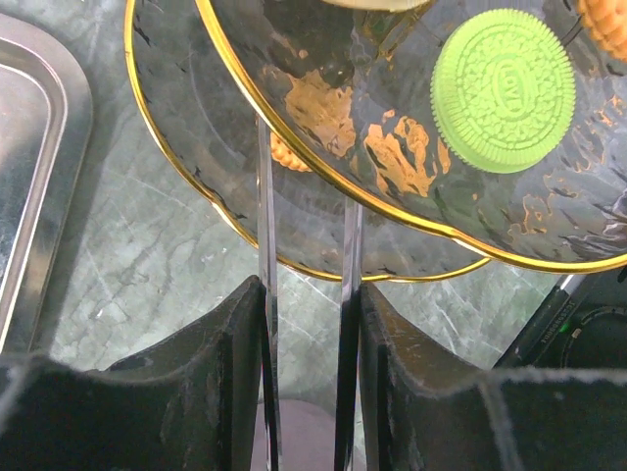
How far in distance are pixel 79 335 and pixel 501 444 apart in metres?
0.218

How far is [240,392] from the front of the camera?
0.101 m

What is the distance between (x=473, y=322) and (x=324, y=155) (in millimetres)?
206

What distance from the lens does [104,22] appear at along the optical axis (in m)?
0.202

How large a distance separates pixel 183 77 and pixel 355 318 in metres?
0.152

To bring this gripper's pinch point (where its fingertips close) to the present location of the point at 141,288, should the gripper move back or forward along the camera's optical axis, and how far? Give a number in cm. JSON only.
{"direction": "forward", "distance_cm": 6.4}

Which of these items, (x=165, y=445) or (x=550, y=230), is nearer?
(x=165, y=445)

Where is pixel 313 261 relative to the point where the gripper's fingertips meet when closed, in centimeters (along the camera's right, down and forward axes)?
(0.0, -0.6, 5.0)

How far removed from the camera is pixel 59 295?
20.5cm

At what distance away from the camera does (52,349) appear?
206 mm

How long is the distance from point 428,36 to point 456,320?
0.601 feet

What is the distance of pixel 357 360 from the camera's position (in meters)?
0.136

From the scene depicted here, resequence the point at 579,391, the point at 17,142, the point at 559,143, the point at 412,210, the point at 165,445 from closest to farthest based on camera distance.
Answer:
the point at 579,391 < the point at 165,445 < the point at 412,210 < the point at 559,143 < the point at 17,142

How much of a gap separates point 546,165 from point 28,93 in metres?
0.217

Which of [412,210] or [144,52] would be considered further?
[144,52]

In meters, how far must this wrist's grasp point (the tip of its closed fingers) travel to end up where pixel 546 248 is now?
0.076

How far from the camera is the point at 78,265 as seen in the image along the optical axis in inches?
8.12

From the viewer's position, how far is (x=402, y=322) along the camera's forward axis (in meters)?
0.104

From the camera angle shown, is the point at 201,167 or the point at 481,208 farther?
the point at 201,167

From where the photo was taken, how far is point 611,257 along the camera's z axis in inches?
4.03

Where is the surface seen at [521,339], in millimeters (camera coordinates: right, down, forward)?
(133, 66, 263)

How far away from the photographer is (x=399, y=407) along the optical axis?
65 mm

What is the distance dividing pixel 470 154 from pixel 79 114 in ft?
0.567

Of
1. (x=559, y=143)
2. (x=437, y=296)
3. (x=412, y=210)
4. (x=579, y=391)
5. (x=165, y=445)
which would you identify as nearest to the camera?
(x=579, y=391)

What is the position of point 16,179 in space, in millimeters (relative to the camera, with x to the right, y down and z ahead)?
(-136, -26, 197)

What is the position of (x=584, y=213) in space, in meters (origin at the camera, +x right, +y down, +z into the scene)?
(0.076, -0.006, 0.115)

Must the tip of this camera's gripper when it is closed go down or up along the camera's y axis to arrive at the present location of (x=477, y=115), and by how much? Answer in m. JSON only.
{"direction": "up", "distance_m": 0.051}
